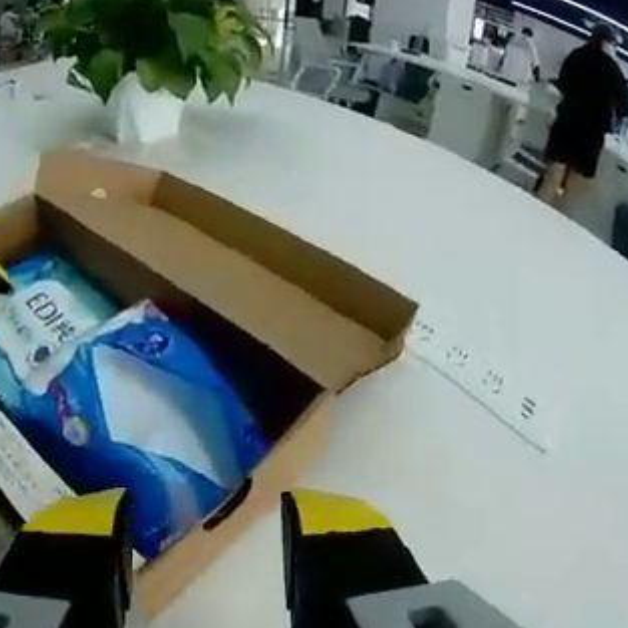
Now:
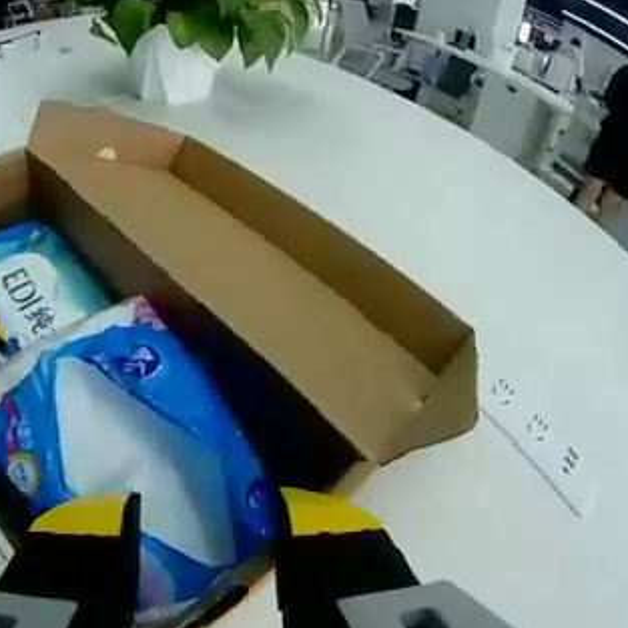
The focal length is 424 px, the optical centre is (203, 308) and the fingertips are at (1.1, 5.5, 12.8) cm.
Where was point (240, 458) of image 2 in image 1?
[235, 405]
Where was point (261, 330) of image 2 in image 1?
[243, 313]
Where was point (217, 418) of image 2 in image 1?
[216, 378]
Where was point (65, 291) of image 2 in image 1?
[80, 307]
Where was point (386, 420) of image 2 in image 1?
[342, 366]
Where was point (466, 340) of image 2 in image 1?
[413, 314]
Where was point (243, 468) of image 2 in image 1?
[238, 412]
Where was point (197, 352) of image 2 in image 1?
[194, 335]
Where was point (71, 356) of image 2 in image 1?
[101, 344]
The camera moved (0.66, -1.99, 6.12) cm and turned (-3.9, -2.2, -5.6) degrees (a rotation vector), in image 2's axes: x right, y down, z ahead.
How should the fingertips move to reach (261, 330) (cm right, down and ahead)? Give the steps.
Same point in image 1: (243, 313)
Lens distortion: small
With the camera's turn undone = (243, 313) rotated by (3.9, 2.2, 5.6) degrees = (260, 289)
Shift in y = 289 - 330 = -41 px
Pixels from centre = 289 - 308 = -19 px
Depth = (focal length * move down - pixels from centre * move ahead) / shift = (424 * (-1.99) - (-19) * 6.12) / (-41) = (-843.76 - (-116.28)) / (-41) = -727.48 / (-41) = 17.7 cm
Right of the camera = (x - centre x) * depth / focal length = (261 - 203) * 17.7 / 424 = 2.4 cm
Down from the camera = (y - centre y) * depth / focal length = (330 - 308) * 17.7 / 424 = 0.9 cm
From the fingertips = (right, down, depth) - fingertips = (2.4, 0.9, 17.7) - (1.1, 5.5, 12.8) = (1.3, -4.6, 4.9) cm
Between the fingers? no
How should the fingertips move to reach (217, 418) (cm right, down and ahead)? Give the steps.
Same point in image 1: (216, 378)
Lens distortion: small
With the camera's turn undone = (216, 378) rotated by (3.9, 2.2, 5.6) degrees = (227, 350)
Shift in y = 350 - 418 = -68 px
Pixels from centre = 350 - 308 = 42 px
Depth = (focal length * move down - pixels from centre * move ahead) / shift = (424 * (-1.99) - 42 * 6.12) / (-68) = (-843.76 - 257.04) / (-68) = -1100.8 / (-68) = 16.2 cm
Right of the camera = (x - centre x) * depth / focal length = (217 - 203) * 16.2 / 424 = 0.5 cm
Down from the camera = (y - centre y) * depth / focal length = (418 - 308) * 16.2 / 424 = 4.2 cm
From the fingertips = (right, down, depth) - fingertips = (0.5, 4.2, 16.2) - (1.1, 5.5, 12.8) = (-0.6, -1.3, 3.4) cm
Between the fingers? no
